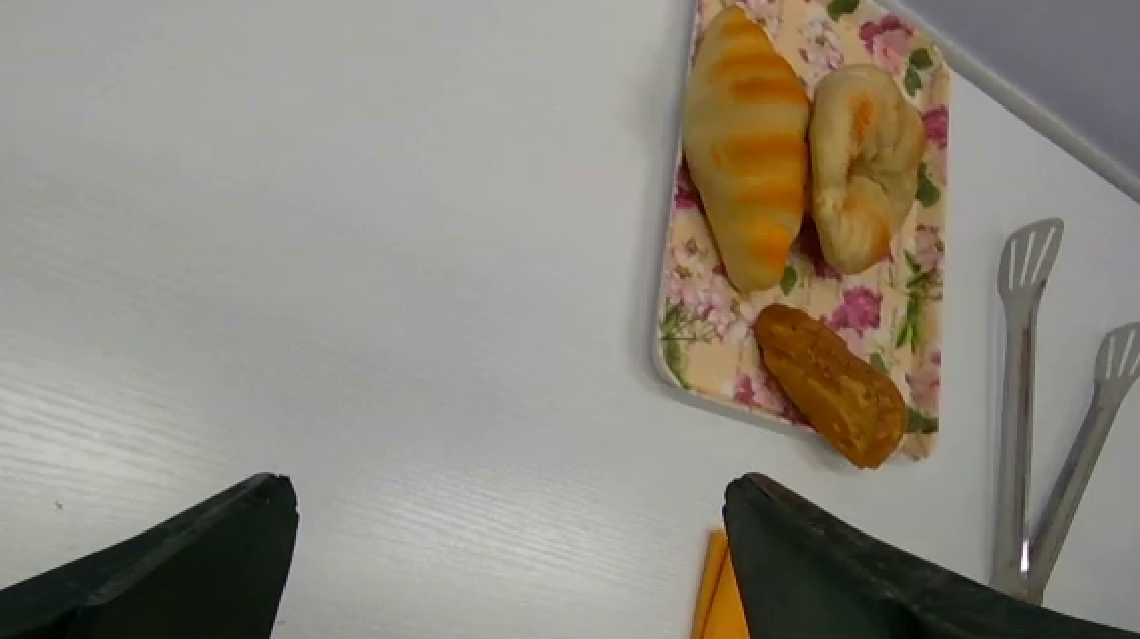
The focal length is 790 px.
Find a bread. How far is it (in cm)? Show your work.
Position in the image: (746, 107)
Endpoints: (746, 17), (746, 292)
Size in pixels = 292 − 17 = 275 px
Physical size ≈ 14.6 cm
Distance = focal length × physical size / size in pixels = 790 × 14.6 / 275 = 41.9 cm
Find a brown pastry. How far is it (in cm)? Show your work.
Position in the image: (845, 398)
Endpoints: (759, 319), (897, 444)
Size in pixels = √((897 − 759)² + (444 − 319)²) = 186 px
Physical size ≈ 10.0 cm
Distance = focal length × physical size / size in pixels = 790 × 10.0 / 186 = 42.5 cm
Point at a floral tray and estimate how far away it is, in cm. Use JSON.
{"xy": [885, 308], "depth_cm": 48.9}
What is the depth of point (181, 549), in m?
0.106
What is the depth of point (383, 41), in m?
0.358
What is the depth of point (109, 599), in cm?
8.9
